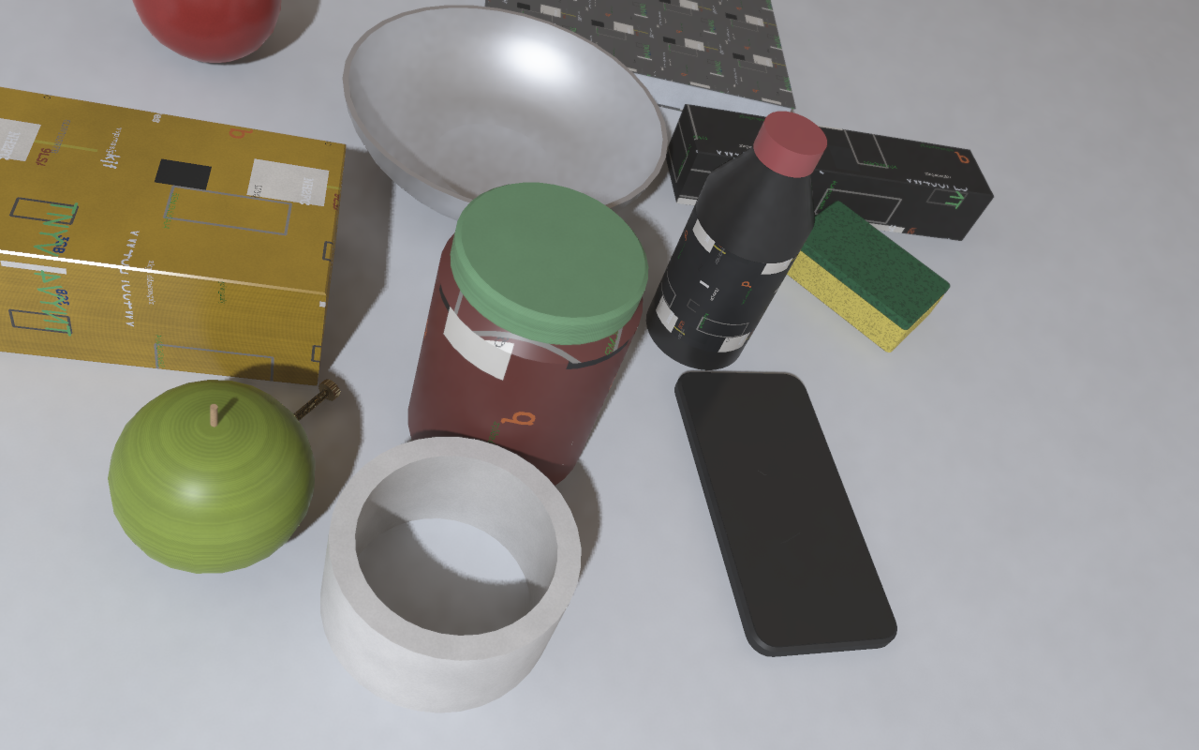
What's the distance to the box at pixel (846, 172) from the camera position? About 0.62 m.
Which is nearer in depth, the bolt at pixel (324, 393) or the bowl at pixel (499, 108)? The bolt.
Guess how far the surface at (836, 575) is from the lens. About 0.47 m.
What's the z-distance of the surface at (555, 301) from the camera? About 0.38 m.
As seen in the photo, which lies farther from the camera: the surface at (647, 114) or the surface at (1076, 172)? The surface at (1076, 172).
Using depth, how far is the surface at (99, 413) from the bowl at pixel (499, 108)? About 0.30 m.
